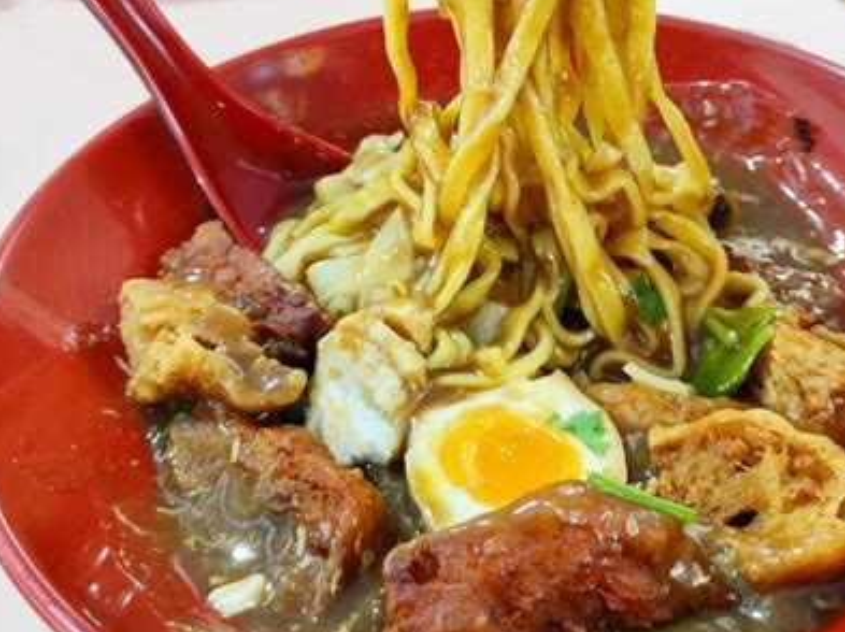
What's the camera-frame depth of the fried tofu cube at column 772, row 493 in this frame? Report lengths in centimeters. Approx. 35.9 centimeters
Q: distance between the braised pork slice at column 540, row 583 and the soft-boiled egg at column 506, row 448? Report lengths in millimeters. Approx. 49 millimeters
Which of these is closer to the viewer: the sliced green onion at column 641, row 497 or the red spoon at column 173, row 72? The sliced green onion
